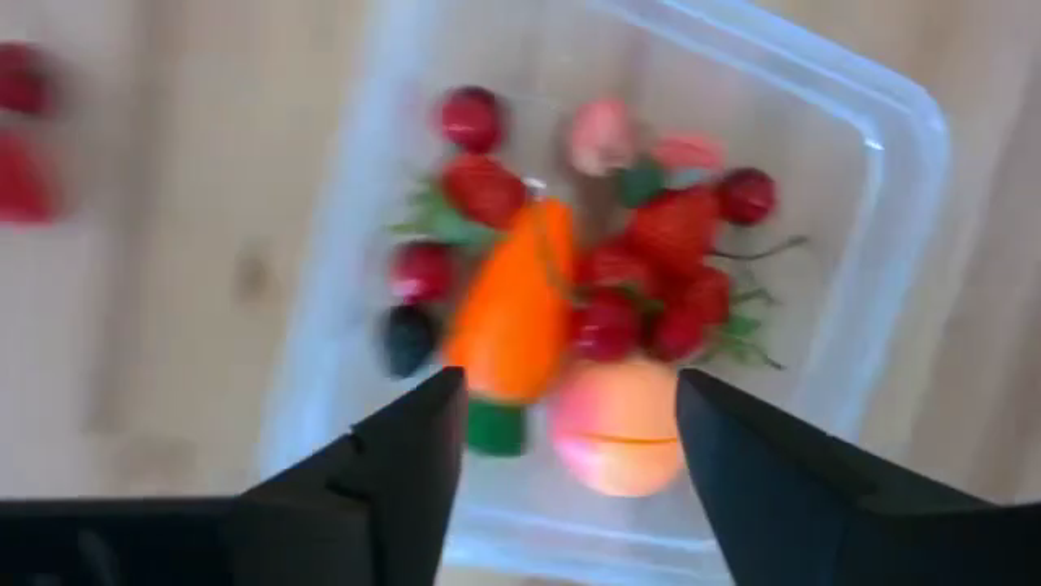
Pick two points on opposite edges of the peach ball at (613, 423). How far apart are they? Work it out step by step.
Physical span: about 4.6 cm
Opposite edges: (608, 363), (620, 496)
Span in the image = sqrt((620 - 608)^2 + (496 - 363)^2) = 134 px
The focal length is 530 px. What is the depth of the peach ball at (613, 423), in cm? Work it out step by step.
Distance = focal length * physical span / span in the image = 530 * 4.6 / 134 = 18.2 cm
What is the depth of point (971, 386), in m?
0.259
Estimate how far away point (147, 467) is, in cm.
19.3
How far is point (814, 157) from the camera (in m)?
0.223
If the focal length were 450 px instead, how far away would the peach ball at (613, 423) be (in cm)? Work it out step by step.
Distance = focal length * physical span / span in the image = 450 * 4.6 / 134 = 15.4 cm
